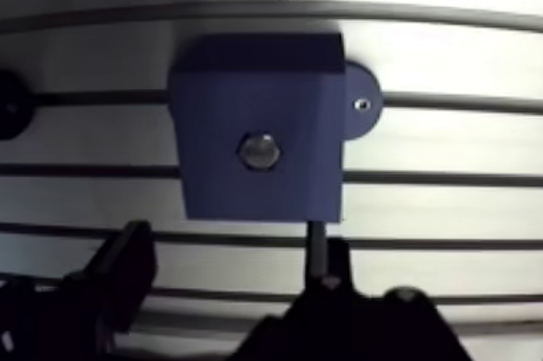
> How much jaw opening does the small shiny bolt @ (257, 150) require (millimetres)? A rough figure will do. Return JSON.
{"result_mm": 19}
